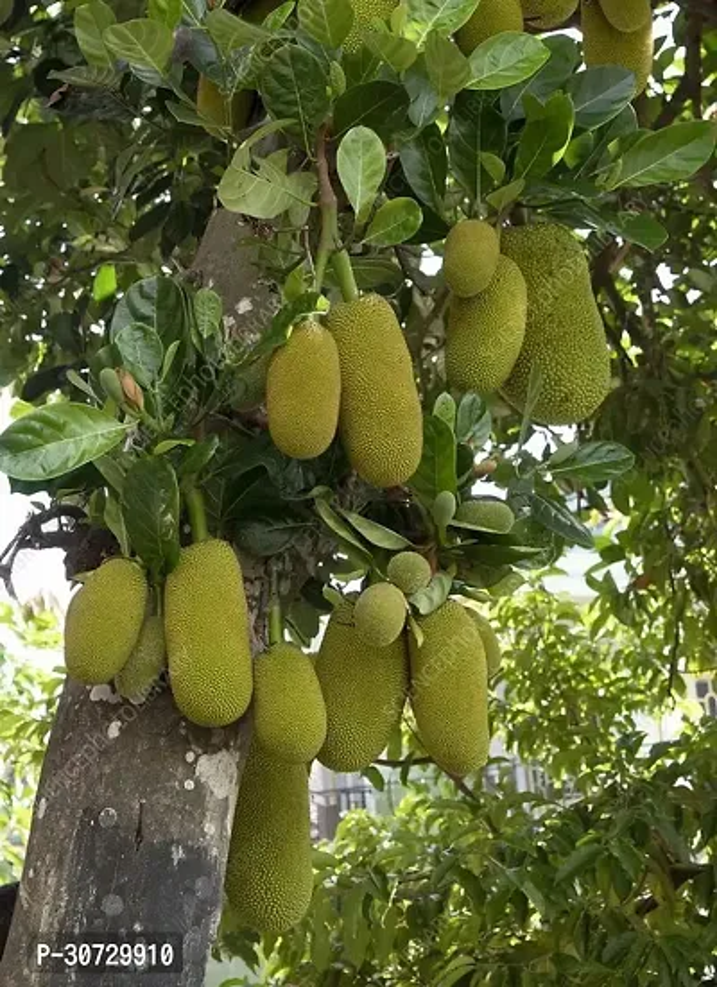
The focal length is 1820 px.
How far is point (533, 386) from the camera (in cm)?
271.5
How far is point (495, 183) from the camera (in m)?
2.671
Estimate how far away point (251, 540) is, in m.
2.597
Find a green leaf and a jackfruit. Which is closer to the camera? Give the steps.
Green leaf: pixel (153, 513), depth ≈ 243.3 cm
Jackfruit: pixel (558, 326), depth ≈ 277.0 cm
Depths: 243.3 < 277.0
Answer: green leaf
